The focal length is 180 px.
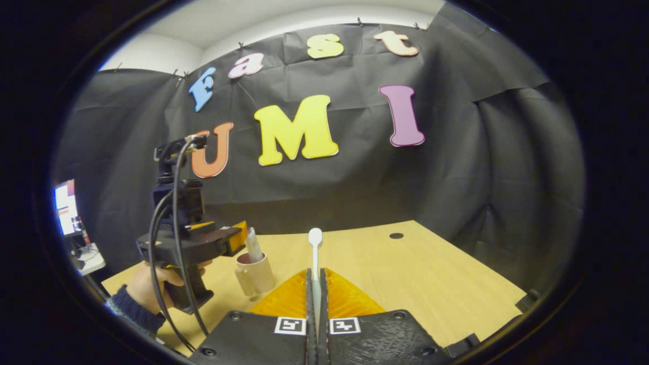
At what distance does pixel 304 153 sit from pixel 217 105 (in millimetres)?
699

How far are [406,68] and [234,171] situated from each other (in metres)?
1.03

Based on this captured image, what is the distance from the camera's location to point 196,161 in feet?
2.89

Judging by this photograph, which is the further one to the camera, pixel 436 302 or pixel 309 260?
pixel 309 260

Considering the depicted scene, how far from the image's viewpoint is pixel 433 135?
2.053 feet

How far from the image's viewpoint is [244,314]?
5.9 centimetres

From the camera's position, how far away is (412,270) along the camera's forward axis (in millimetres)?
344

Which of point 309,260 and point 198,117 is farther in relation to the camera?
point 198,117

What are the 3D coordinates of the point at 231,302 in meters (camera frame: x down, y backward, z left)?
(0.289, -0.261, 0.199)

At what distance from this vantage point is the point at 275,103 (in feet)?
2.57

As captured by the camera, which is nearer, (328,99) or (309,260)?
(309,260)

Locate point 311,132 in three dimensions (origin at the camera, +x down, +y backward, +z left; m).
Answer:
(-0.247, -0.744, 0.055)

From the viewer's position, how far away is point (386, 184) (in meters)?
0.69

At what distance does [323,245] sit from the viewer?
22.91 inches

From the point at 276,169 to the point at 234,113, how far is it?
47.0 centimetres

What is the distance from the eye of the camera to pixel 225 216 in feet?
2.72

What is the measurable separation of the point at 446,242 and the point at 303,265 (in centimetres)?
44.1
